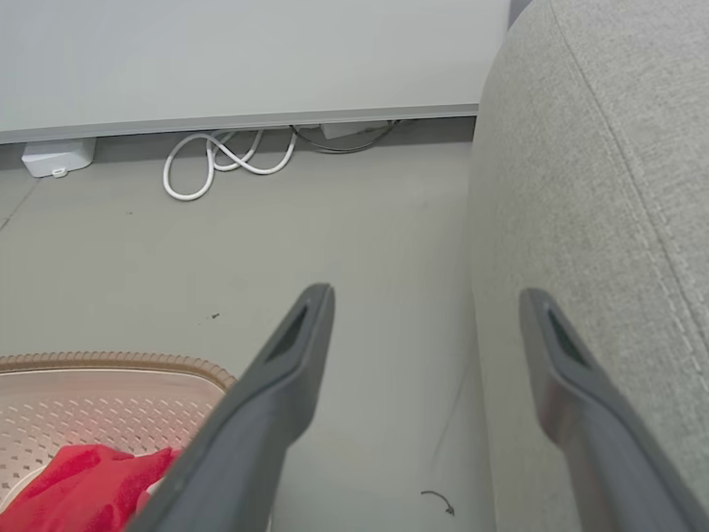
[request] Report the depth value at the basket at column 59, row 367. Give it in centimetres. No need to be exact. Spell it out.
[reply] Thirty-seven centimetres
[request] Judging by depth only, is the clothing at column 79, row 501 nearer to the viewer than the small white box at column 56, row 156? Yes or no?
[reply] Yes
[request] Can you tell how far the surface at column 674, row 263 is from the camera? Give it in centimetres. No need to be exact. Spell it out.
[reply] Fourteen centimetres
[request] Does the surface at column 158, row 341 appear deeper in the image than the surface at column 642, row 269? Yes or no?
[reply] Yes
[request] Give me the depth of the surface at column 211, row 53. Give it in centimetres. No need to be exact. Spell it out.
[reply] Sixty-four centimetres
[request] Which one is closer up, the surface at column 57, row 53 or the surface at column 17, row 513?
[reply] The surface at column 17, row 513
[request] From where this photo was taken, how far away is the surface at column 84, row 69? Give it in centimetres. No need to be exact. Spell it out.
[reply] Sixty-seven centimetres
